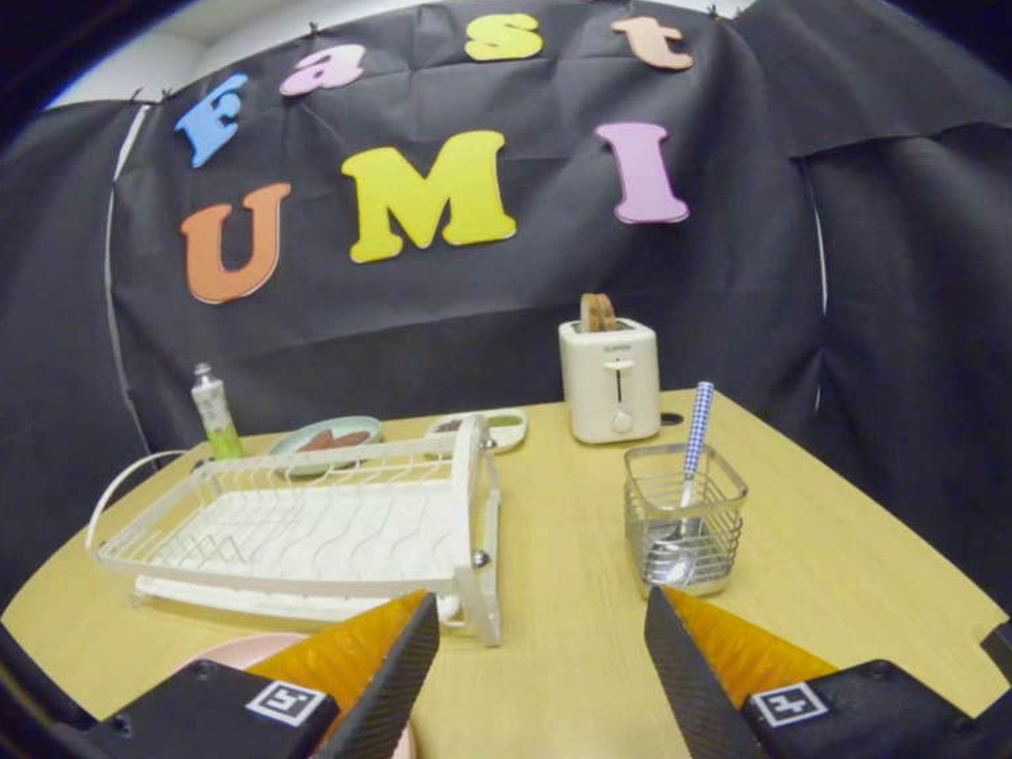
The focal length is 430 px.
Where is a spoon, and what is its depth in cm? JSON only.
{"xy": [693, 454], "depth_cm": 31.7}
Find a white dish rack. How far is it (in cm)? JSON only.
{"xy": [310, 534], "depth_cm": 38.7}
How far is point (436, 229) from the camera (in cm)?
74.8
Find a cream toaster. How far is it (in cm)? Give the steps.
Location: (610, 378)
Endpoints: (563, 384), (658, 376)
Apparent size = √((658 − 563)² + (384 − 376)²) = 95 px
Real size ≈ 12.6 cm
Depth = focal length × real size ÷ apparent size = 430 × 12.6 ÷ 95 = 57.0 cm
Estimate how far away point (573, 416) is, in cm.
59.9
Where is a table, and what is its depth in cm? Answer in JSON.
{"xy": [563, 687], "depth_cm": 22.2}
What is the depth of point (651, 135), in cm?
68.9
